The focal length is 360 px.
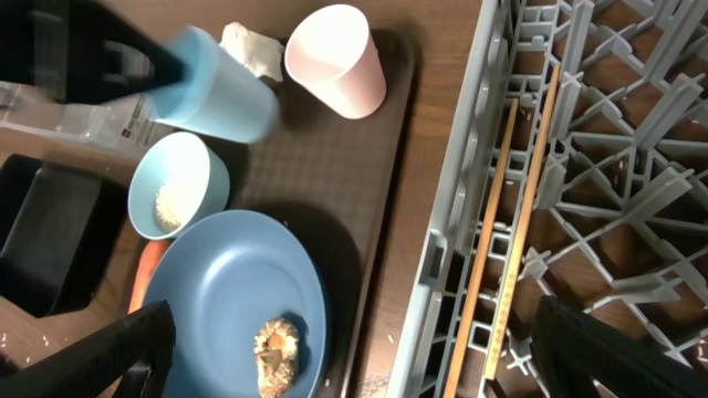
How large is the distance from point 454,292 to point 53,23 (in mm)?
304

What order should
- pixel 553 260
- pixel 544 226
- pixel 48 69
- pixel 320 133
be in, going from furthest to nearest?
pixel 320 133, pixel 544 226, pixel 553 260, pixel 48 69

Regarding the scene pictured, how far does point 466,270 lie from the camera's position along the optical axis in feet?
0.877

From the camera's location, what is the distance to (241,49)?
41.5cm

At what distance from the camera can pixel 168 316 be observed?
0.098 m

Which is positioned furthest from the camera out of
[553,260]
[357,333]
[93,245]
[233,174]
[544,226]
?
[93,245]

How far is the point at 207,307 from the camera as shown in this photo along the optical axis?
0.365 meters

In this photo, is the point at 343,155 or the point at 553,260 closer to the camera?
the point at 553,260

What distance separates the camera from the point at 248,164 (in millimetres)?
404

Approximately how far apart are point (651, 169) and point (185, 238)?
0.382m

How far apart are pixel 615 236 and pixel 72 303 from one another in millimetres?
564

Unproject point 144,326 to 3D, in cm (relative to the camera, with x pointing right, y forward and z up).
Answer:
(-5.0, 8.7, -3.2)

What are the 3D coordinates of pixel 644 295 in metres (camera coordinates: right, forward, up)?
(0.148, 0.179, -0.050)

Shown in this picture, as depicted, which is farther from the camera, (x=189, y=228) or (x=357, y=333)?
(x=189, y=228)

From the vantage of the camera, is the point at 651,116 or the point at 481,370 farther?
the point at 481,370

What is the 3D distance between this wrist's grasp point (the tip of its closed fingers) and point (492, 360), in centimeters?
19.0

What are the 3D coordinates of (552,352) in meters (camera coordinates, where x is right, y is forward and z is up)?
(0.046, 0.081, -0.035)

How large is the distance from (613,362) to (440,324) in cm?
21.2

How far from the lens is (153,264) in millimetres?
389

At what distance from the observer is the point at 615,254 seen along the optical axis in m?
0.247

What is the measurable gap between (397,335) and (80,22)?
304 mm

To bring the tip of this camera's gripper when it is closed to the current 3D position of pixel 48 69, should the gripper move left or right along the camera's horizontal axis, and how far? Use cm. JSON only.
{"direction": "left", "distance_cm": 17.9}

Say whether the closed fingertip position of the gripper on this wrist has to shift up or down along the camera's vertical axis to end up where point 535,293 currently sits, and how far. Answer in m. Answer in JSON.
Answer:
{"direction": "down", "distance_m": 0.035}

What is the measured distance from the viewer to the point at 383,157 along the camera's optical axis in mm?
338

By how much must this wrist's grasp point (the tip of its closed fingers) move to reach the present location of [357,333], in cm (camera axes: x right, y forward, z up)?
(0.6, 20.4, -7.9)

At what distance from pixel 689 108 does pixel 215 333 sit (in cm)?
42.6

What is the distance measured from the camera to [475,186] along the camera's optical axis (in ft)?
0.832
